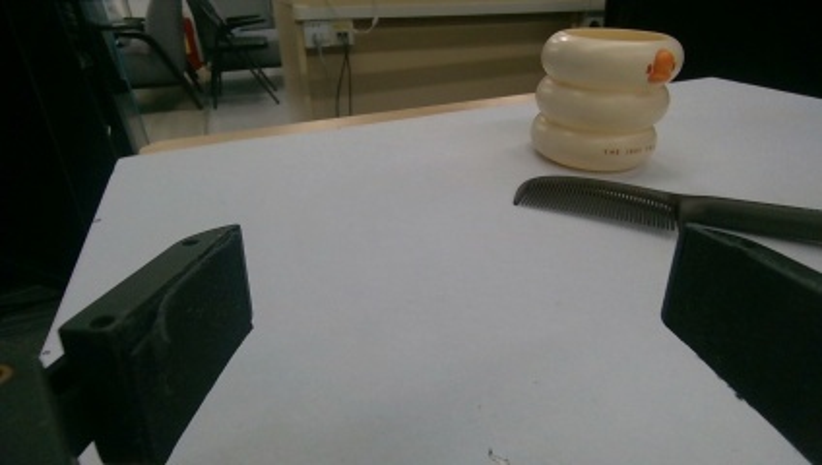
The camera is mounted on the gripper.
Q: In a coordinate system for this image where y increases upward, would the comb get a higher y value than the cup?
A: no
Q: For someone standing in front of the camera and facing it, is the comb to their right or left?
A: left
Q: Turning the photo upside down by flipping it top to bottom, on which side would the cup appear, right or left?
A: right
